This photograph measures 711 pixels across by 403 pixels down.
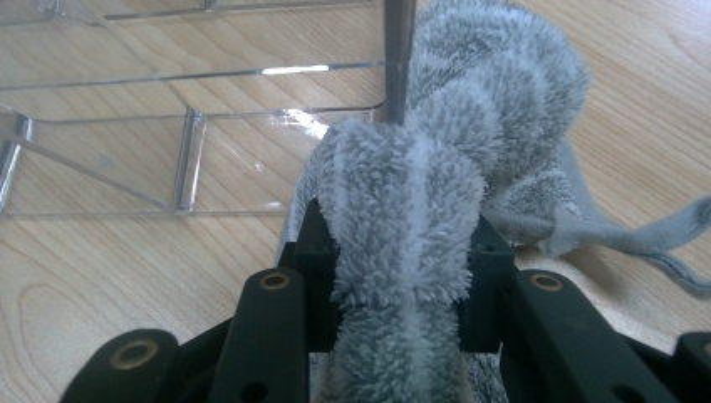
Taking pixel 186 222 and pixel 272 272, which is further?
pixel 186 222

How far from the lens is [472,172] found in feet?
0.274

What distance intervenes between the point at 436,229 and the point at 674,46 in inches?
5.46

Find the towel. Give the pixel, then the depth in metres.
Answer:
[468, 101], 0.089 metres

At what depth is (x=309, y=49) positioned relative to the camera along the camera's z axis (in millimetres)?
156

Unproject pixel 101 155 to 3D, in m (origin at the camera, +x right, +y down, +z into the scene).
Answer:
(-0.105, -0.019, 0.149)

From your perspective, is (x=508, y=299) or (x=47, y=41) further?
(x=47, y=41)

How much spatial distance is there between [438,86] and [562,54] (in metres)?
0.033

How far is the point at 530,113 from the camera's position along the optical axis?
9.0 centimetres

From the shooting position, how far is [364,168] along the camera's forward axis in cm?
8.2

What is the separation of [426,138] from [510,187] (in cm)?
3.2

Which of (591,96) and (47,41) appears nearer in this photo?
(591,96)

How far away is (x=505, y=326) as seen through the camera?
74 mm

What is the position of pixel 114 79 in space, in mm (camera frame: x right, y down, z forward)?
(-107, -54, 161)

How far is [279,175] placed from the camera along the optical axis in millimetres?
139

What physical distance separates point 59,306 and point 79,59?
0.364 feet

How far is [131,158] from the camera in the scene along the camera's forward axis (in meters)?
0.148

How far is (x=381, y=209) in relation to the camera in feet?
0.260
